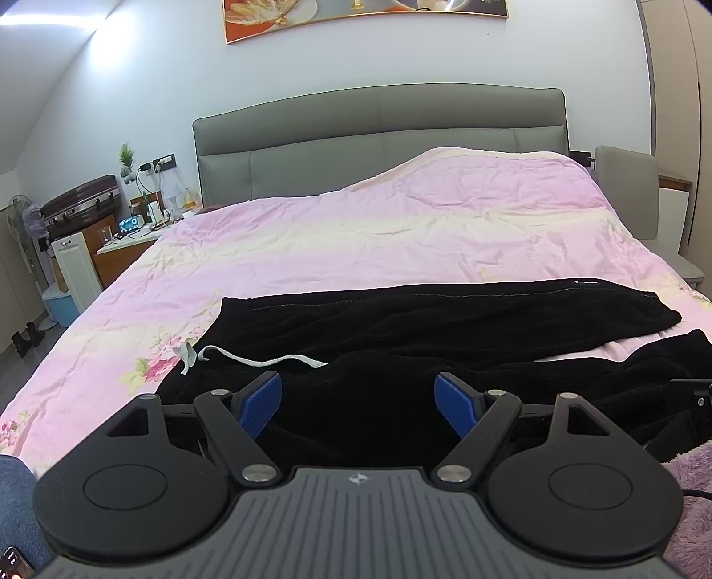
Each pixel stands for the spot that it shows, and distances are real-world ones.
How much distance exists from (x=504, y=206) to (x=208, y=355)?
3.234ft

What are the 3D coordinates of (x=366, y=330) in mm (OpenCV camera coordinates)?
(16, 57, 547)

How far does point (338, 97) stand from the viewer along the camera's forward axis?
53.92 inches

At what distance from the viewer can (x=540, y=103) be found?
4.154 ft

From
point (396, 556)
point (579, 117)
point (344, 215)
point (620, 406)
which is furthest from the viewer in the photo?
point (579, 117)

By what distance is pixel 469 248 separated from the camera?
0.778 m

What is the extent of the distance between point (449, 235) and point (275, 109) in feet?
3.722

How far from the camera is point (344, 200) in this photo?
3.866ft

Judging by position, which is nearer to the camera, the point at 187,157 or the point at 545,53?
the point at 545,53

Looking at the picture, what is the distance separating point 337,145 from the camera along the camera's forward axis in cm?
141.6

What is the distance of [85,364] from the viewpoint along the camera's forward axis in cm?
49.2

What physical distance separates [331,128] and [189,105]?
0.861 metres

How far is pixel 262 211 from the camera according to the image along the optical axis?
115.0 centimetres

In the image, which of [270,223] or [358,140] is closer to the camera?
[270,223]

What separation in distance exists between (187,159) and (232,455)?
78.04 inches

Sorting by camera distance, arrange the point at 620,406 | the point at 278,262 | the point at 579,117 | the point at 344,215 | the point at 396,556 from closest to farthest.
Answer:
the point at 396,556
the point at 620,406
the point at 278,262
the point at 344,215
the point at 579,117

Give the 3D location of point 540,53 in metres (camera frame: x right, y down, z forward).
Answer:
(0.970, -1.285, 1.188)

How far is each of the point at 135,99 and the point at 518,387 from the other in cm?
227.7

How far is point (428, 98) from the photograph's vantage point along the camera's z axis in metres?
1.331

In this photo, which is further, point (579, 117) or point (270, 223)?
point (579, 117)

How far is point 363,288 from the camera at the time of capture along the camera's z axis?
2.199ft

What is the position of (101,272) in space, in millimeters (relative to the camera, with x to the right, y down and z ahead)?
(-1487, -138, 1492)

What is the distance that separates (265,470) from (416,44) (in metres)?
1.772
